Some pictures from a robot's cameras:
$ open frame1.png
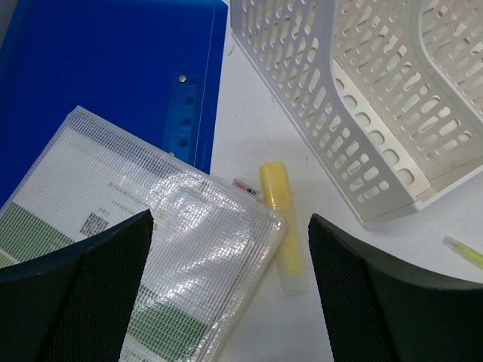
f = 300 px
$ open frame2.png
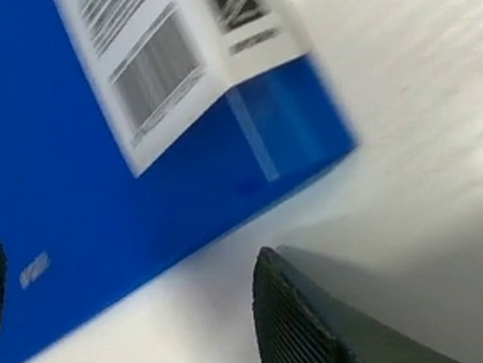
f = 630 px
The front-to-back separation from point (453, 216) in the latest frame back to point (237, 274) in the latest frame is 4 cm.
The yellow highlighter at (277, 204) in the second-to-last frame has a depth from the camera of 26 cm.
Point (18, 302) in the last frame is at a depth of 23 cm.
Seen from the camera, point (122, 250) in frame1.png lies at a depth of 11 cm.
